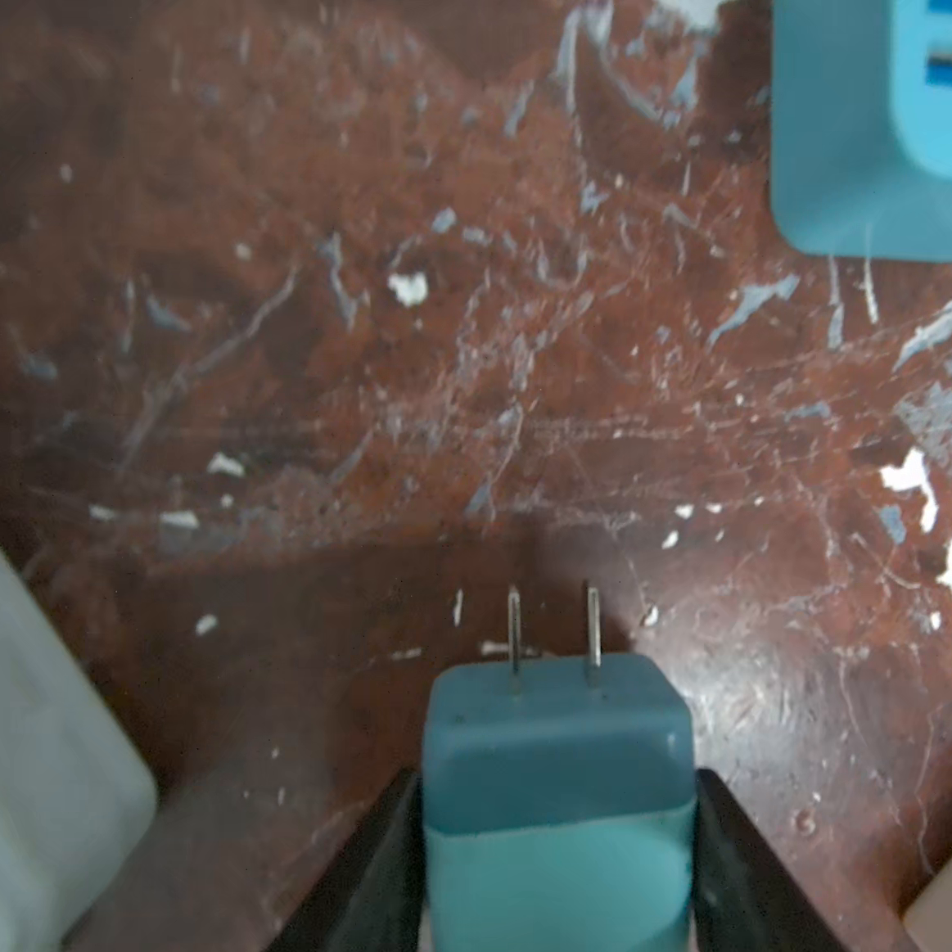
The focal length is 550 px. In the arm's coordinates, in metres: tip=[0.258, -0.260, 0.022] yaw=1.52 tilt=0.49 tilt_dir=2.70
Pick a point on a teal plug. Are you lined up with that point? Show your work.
Teal plug: pixel (557, 765)
Going straight down, the gripper lands at: (557, 799)
Gap right in the picture ≈ -0.004 m
Gap up in the picture ≈ 0.015 m
Picture right, in the arm's axes = (cos(yaw), sin(yaw)) = (cos(1.52), sin(1.52)) = (0.051, 0.999)
Picture up, in the arm's axes = (-sin(yaw), cos(yaw)) = (-0.999, 0.051)
Move = gap right · picture right + gap up · picture up = -0.004 · (0.051, 0.999) + 0.015 · (-0.999, 0.051) = (-0.015, -0.003) m
Goal = tip + move = (0.258, -0.260) + (-0.015, -0.003) = (0.243, -0.263) m
Distance to move = √((-0.015)² + (-0.003)²) = 0.015 m
Lined up (within 0.02 m)? 0.015 < 0.02, so yes
